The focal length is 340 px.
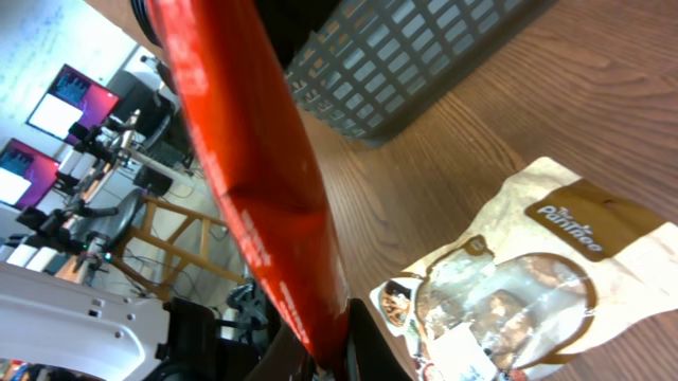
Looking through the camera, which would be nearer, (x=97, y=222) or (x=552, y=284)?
(x=552, y=284)

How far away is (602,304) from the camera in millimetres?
238

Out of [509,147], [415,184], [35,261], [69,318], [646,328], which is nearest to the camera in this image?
[646,328]

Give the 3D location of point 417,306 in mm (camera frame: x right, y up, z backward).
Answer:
(76, -109, -317)

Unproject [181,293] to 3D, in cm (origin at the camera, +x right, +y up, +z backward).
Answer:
(-105.0, -71.4, -232.6)

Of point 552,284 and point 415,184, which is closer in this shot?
point 552,284

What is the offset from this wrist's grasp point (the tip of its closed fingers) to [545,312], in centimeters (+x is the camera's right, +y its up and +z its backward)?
(15.7, -5.8, -16.0)

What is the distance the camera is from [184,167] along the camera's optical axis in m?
3.62

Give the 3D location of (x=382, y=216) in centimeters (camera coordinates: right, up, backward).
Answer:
(6.0, -3.5, -44.0)

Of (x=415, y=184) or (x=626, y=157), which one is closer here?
(x=626, y=157)

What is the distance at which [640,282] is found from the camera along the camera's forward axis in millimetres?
231

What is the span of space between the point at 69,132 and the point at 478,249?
105.50 inches

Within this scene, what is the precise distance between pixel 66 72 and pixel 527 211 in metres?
2.95

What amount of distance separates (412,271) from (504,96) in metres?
0.23

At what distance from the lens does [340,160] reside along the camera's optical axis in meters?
0.56

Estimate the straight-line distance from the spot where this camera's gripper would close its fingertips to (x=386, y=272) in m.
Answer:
0.31

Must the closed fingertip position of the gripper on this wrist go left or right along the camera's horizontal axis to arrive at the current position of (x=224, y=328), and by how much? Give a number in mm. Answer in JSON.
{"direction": "left", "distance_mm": 153}

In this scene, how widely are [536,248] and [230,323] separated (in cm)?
34.6

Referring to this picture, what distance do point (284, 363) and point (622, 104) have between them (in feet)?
1.26

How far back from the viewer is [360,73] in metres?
0.41

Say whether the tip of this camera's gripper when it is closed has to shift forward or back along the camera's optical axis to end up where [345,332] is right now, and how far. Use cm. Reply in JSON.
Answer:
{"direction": "back", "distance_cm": 2.2}

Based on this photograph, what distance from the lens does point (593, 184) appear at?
0.963 ft

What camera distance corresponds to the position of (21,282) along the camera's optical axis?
0.26 m

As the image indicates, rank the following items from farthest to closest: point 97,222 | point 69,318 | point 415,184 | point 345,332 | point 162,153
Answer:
1. point 162,153
2. point 97,222
3. point 415,184
4. point 69,318
5. point 345,332

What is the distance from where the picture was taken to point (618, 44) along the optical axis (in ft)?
1.12

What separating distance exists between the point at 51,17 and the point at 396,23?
3900mm

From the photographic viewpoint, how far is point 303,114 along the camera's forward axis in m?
0.74
